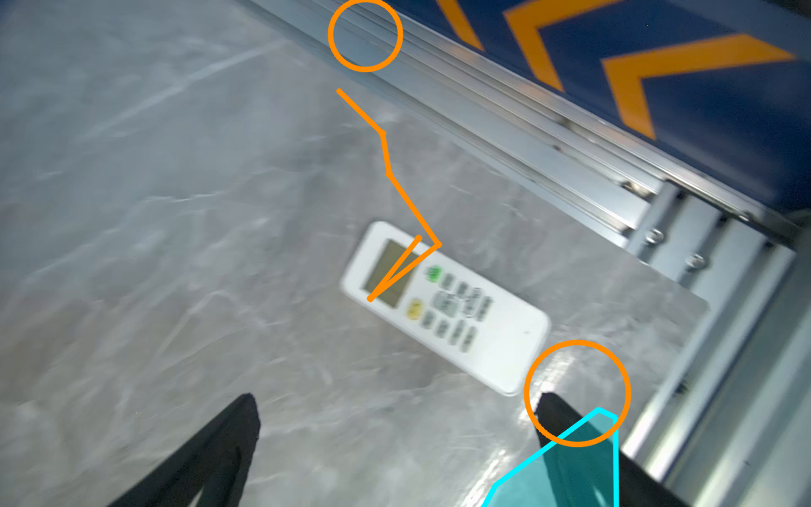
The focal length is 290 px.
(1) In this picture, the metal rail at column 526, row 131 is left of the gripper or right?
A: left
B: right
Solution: B
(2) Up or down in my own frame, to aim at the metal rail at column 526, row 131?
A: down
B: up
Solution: B
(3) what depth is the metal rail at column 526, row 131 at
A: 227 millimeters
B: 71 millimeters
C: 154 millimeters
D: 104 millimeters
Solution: A
